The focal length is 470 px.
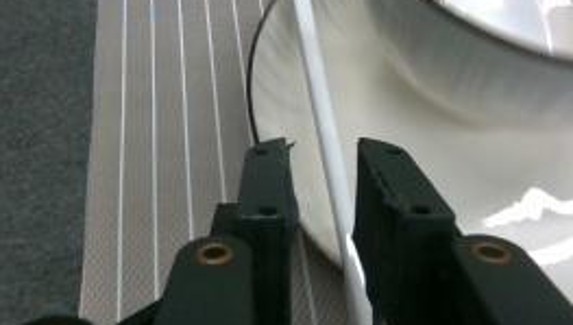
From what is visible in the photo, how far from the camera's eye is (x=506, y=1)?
174 mm

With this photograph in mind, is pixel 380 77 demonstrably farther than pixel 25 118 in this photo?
No

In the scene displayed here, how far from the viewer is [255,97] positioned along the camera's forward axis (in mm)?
160

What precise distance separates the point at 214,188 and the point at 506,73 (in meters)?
0.107

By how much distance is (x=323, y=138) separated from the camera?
0.170 meters

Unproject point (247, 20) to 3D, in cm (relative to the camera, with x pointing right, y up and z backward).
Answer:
(-1.8, 6.7, -22.0)

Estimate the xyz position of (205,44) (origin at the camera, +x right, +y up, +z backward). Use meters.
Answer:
(-0.037, 0.053, -0.212)

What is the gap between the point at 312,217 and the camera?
0.143 metres

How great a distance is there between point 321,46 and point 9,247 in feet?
2.706

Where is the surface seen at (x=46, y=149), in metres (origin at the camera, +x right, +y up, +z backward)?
(-0.465, 0.026, -0.910)

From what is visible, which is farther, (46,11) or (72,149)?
(46,11)

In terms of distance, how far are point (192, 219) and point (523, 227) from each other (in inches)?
4.75

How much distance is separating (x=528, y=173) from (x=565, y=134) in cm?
2.4

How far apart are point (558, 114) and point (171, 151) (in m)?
0.134

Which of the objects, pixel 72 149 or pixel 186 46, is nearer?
pixel 186 46

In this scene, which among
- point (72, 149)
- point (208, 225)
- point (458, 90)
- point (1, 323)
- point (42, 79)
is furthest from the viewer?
point (42, 79)

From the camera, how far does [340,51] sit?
0.198m

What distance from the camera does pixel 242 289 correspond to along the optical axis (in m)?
0.063

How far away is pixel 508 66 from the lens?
0.122m

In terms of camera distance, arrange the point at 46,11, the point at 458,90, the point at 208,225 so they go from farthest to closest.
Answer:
the point at 46,11
the point at 208,225
the point at 458,90

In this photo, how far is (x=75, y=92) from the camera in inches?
38.26

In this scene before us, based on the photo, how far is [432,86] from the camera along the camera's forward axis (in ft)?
0.481
